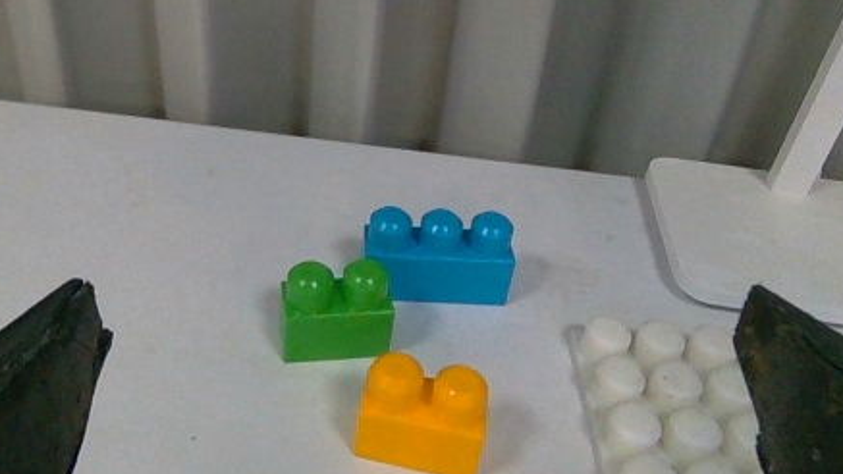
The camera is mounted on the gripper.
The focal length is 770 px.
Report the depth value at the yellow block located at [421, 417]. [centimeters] 38.4 centimeters.
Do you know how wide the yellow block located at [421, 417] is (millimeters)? 63 millimeters.
